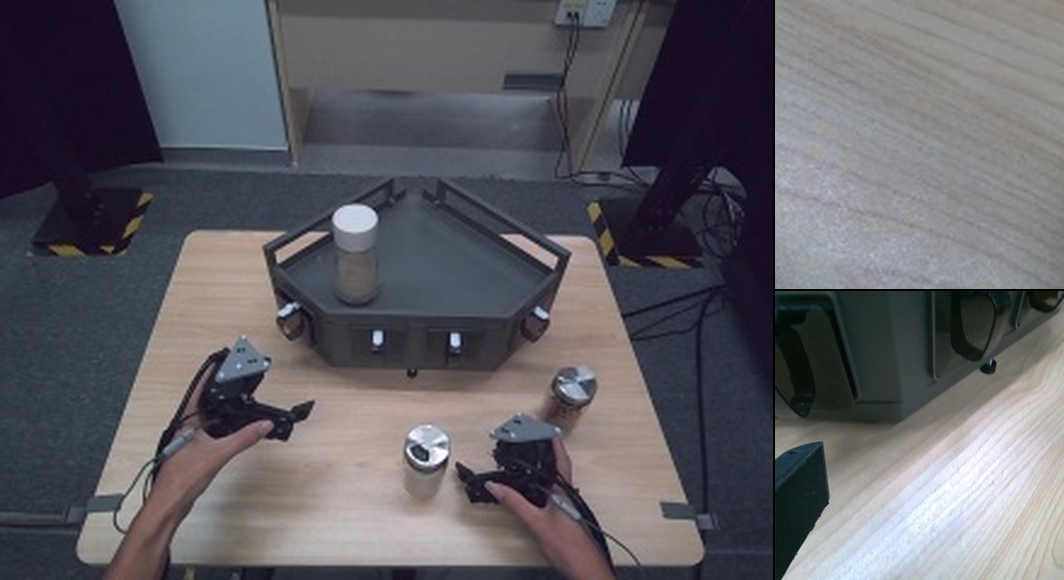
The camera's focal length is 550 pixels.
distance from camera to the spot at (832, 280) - 8.6 cm
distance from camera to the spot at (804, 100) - 9.7 cm
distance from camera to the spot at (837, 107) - 9.8 cm
